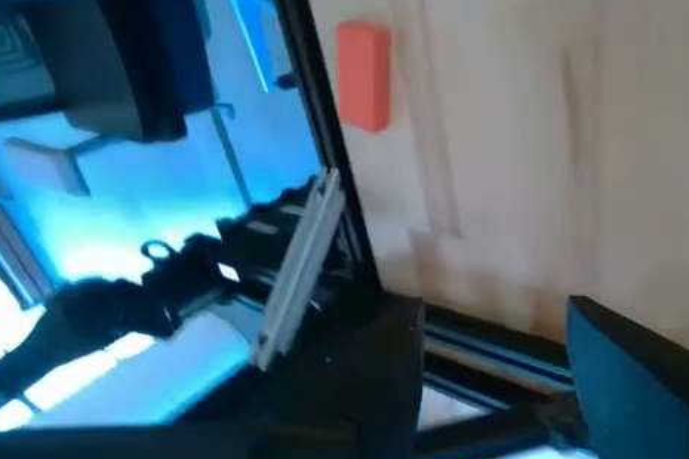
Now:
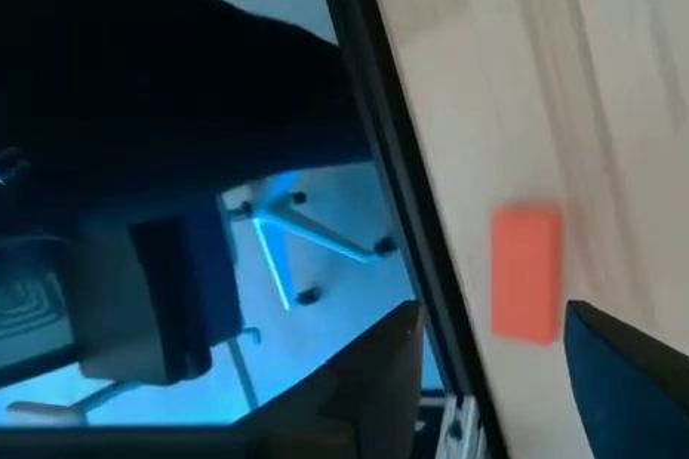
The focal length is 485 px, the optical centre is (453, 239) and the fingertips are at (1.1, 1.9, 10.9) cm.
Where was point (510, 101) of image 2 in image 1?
out of view
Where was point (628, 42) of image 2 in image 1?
out of view
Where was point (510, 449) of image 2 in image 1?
[361, 204]
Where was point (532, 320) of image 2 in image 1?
[366, 113]
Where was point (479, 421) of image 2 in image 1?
[340, 184]
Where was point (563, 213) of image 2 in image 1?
[391, 37]
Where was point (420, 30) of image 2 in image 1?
out of view
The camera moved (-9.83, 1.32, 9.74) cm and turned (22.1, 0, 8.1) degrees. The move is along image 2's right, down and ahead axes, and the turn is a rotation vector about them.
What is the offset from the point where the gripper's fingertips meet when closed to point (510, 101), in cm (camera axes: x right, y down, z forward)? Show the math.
In image 1: out of view, so can't triangulate
Depth by eye ~ 22.0 cm
Right of the camera = (x - centre x) * depth / focal length = (510 - 453) * 22.0 / 485 = 2.6 cm
Down from the camera = (y - centre y) * depth / focal length = (101 - 239) * 22.0 / 485 = -6.3 cm
Offset = (right, down, depth) - fingertips = (2.6, -6.3, 22.0) - (1.1, 1.9, 10.9) = (1.5, -8.2, 11.1) cm
Between the fingers? no
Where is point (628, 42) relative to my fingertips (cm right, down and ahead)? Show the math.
In image 1: out of view, so can't triangulate
Depth by eye ~ 18.8 cm
Right of the camera = (x - centre x) * depth / focal length = (628 - 453) * 18.8 / 485 = 6.8 cm
Down from the camera = (y - centre y) * depth / focal length = (42 - 239) * 18.8 / 485 = -7.6 cm
Offset = (right, down, depth) - fingertips = (6.8, -7.6, 18.8) - (1.1, 1.9, 10.9) = (5.7, -9.5, 7.9) cm
Between the fingers? no
